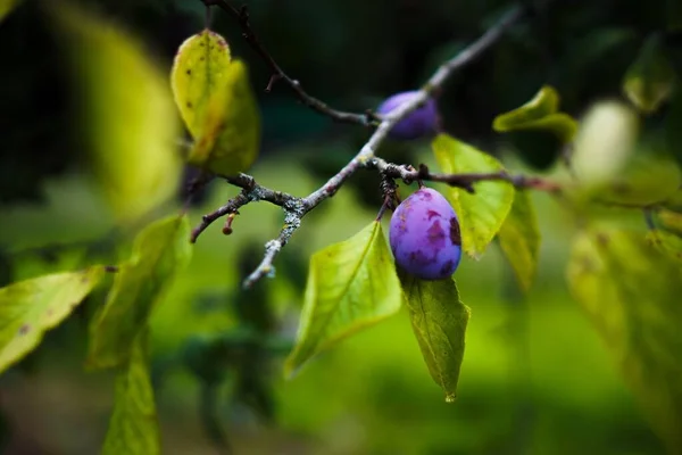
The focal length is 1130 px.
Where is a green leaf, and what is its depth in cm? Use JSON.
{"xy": [346, 292], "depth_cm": 45.8}
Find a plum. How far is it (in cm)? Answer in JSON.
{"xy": [425, 236], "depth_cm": 49.6}
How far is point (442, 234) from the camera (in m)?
0.50
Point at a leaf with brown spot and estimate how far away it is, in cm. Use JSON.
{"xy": [139, 290], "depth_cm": 48.8}
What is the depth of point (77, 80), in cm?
45.2
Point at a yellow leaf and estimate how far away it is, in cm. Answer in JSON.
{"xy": [216, 105], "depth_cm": 43.4}
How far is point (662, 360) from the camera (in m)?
0.66
